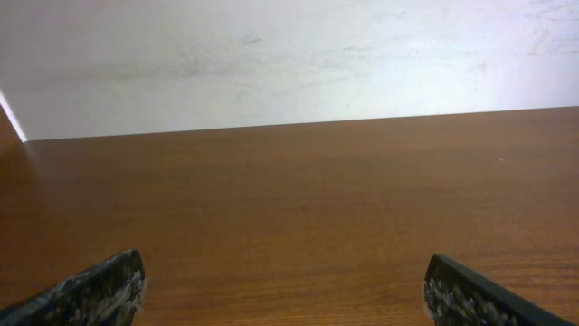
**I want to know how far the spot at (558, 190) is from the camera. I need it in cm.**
approximately 38.5 centimetres

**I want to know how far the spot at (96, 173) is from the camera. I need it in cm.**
approximately 49.7 centimetres

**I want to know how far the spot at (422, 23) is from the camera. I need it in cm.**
approximately 53.4 centimetres

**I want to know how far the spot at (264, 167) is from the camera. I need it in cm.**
approximately 48.0 centimetres

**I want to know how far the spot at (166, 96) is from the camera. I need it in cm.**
approximately 59.4 centimetres

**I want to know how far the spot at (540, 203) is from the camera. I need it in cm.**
approximately 36.7 centimetres

